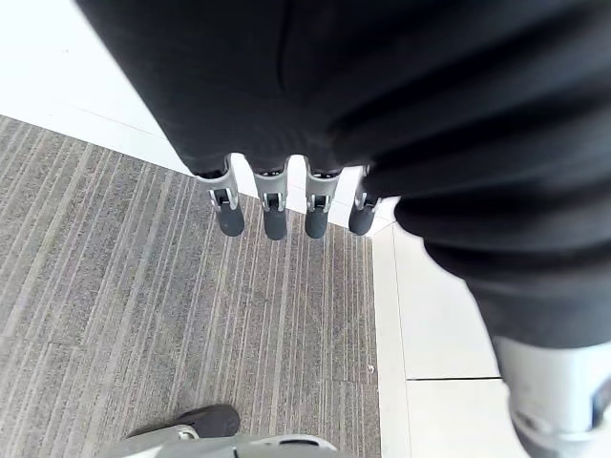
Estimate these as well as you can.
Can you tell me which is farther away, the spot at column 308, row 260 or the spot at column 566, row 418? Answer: spot at column 308, row 260
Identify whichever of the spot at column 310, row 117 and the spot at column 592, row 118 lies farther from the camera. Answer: spot at column 310, row 117
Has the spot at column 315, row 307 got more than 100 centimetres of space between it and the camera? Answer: no
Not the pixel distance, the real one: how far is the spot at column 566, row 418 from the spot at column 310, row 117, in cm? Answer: 11.9
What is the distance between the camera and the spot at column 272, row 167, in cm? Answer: 11.7
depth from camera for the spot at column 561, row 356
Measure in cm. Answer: 8.0
